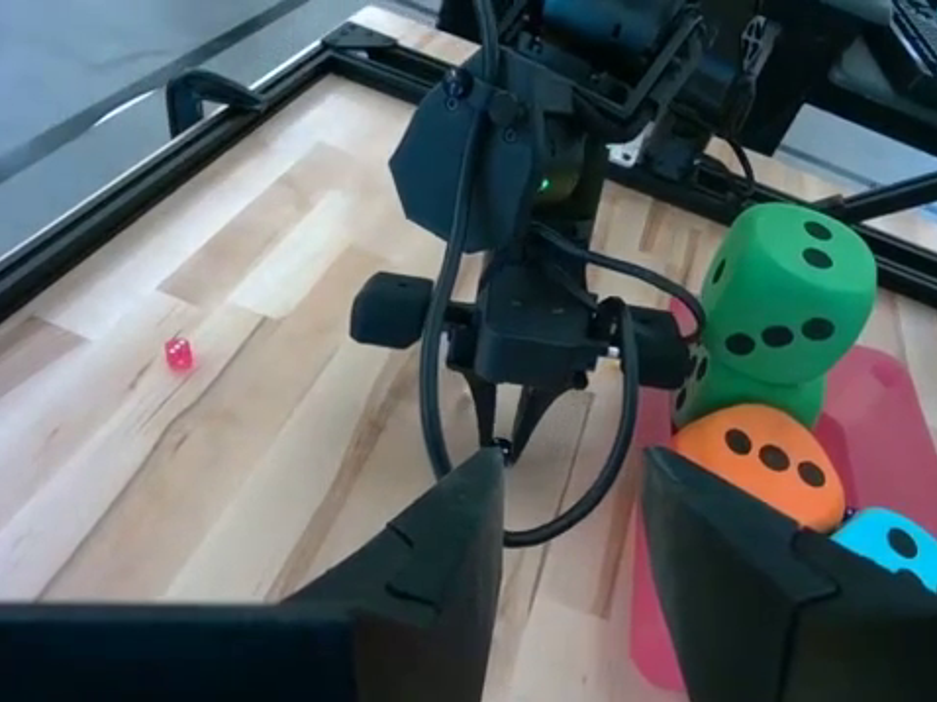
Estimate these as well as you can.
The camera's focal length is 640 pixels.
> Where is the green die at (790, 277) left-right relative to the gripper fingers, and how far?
right: 12.8 cm
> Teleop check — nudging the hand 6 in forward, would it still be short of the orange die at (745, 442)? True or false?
true
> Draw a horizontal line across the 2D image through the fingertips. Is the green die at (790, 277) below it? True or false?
false
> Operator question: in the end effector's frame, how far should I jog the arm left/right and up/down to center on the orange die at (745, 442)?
right: 11.6 cm / down: 10.9 cm
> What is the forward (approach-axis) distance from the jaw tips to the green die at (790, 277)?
22.3 cm
